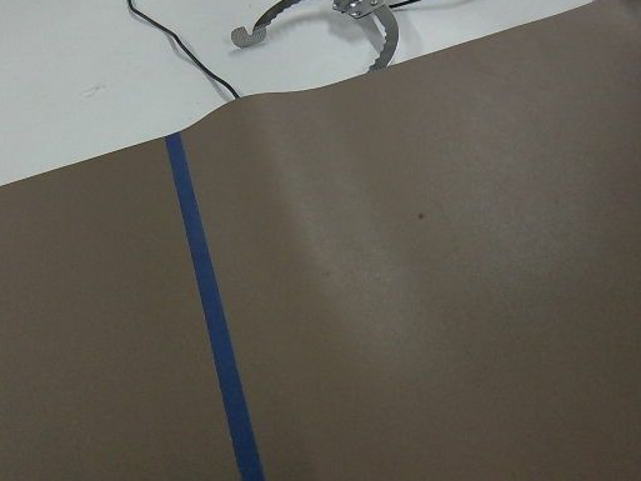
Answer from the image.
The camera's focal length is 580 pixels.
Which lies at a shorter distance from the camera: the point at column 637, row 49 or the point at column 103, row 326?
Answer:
point at column 103, row 326
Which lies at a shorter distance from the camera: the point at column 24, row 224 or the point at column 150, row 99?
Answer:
point at column 24, row 224
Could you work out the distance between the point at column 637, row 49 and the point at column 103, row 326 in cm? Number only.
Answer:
35.7
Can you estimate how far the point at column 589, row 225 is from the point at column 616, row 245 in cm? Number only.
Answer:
1.7
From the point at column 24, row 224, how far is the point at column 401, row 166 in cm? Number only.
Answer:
22.4
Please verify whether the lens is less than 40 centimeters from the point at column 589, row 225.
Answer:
Yes.
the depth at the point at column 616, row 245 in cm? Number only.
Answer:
29.3
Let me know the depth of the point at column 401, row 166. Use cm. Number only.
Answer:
33.4
